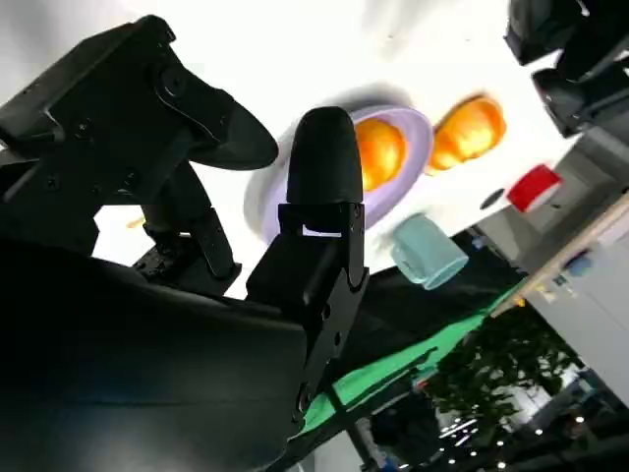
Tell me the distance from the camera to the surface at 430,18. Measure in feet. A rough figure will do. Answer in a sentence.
The distance from the camera to the surface at 430,18 is 1 foot.
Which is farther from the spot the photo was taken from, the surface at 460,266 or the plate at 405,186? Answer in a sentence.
Between the surface at 460,266 and the plate at 405,186, the one lying at greater depth is the surface at 460,266.
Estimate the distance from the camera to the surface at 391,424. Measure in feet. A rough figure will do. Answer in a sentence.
Relative to the camera, the surface at 391,424 sits at a depth of 11 feet.
